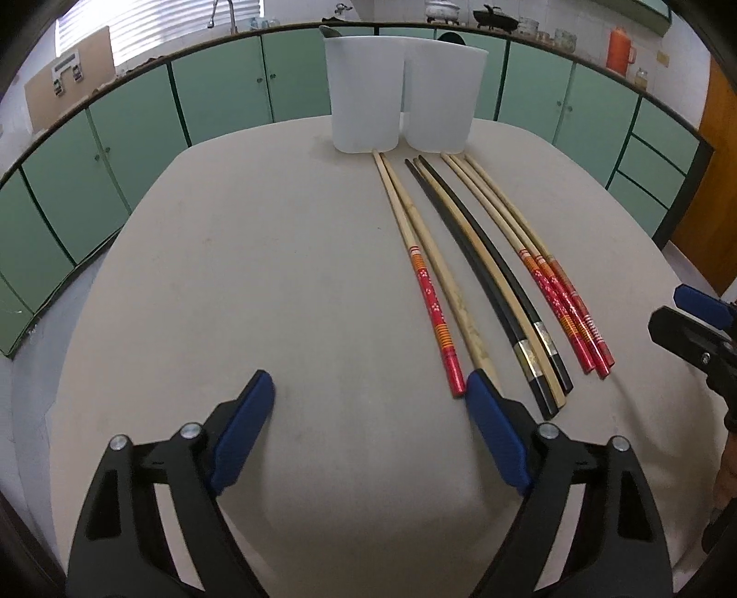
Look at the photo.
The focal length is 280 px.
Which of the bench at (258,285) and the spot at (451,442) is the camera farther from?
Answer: The bench at (258,285) is the more distant one.
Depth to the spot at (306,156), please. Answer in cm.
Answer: I'd say 25.8 cm.
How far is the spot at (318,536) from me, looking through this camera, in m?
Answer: The depth is 0.079 m.
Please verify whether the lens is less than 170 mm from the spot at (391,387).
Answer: yes
